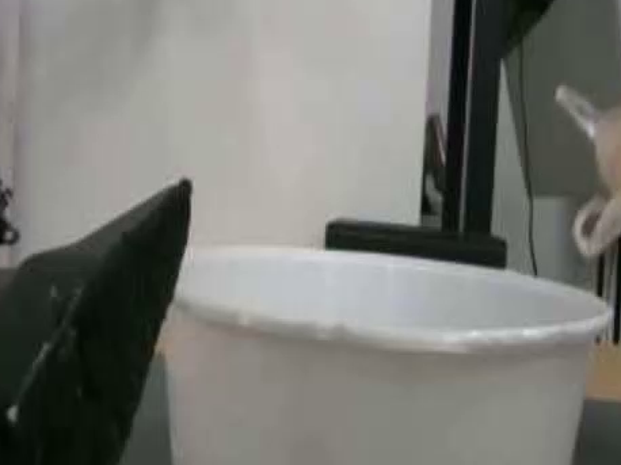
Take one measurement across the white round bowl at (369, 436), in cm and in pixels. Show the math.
Physical size ≈ 17.7 cm
Edge pixels: (170, 412), (570, 462)
Size in pixels = √((570 - 170)² + (462 - 412)²) = 403 px
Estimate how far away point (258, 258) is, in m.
0.416
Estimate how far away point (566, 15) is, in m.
1.863
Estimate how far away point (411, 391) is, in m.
0.238
